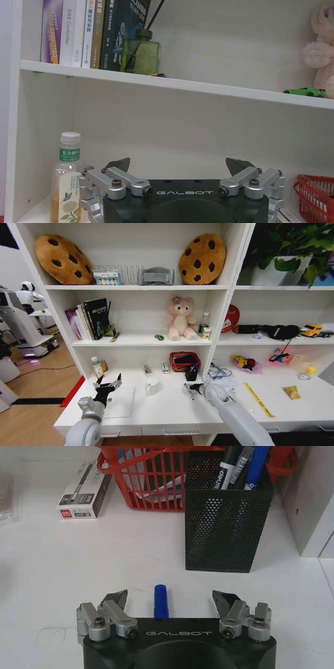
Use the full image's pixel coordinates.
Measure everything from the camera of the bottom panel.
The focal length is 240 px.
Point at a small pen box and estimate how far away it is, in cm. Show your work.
Location: (86, 494)
Opposite edges: (69, 484), (104, 498)
Apparent span = sqrt((104 - 69)**2 + (498 - 484)**2) = 38 px
True span ~ 6.2 cm
Depth = focal length * true span / apparent span = 240 * 6.2 / 38 = 39.2 cm
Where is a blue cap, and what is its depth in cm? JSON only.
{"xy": [160, 600], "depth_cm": 23.5}
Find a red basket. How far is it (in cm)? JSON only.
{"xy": [150, 455], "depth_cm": 26.4}
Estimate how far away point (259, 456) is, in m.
0.212
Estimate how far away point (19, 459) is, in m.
0.511
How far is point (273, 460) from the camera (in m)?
0.265
